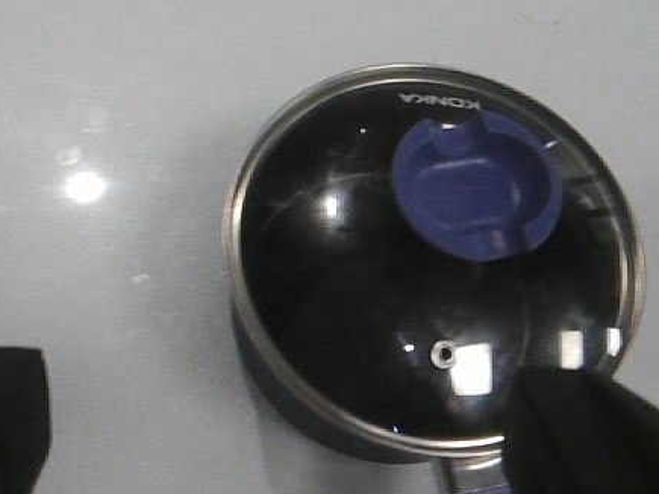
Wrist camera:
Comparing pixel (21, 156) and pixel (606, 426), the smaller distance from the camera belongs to pixel (606, 426).
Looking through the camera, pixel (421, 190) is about 26 cm away.
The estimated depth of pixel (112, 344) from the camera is 36 cm.
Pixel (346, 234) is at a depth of 29 cm.
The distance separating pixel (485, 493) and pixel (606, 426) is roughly 19 cm.
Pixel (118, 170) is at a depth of 40 cm.
